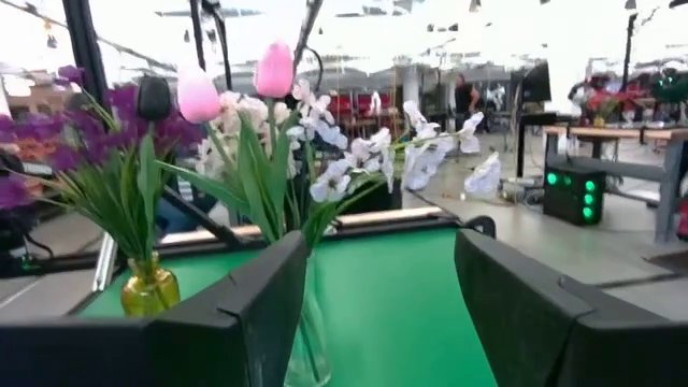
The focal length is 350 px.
Input: Tell me how much farther the gripper must advance to line up with the vase at (x=152, y=286). In cm, please.
Output: 26.8 centimeters.
Input: Tell me if the vase at (x=152, y=286) is further right than the fingers.
Output: No.
Input: What up/down adjustment of the end effector, in its own frame, centers it on the vase at (x=152, y=286)? In cm, please.
Output: Down 20.9 centimeters.
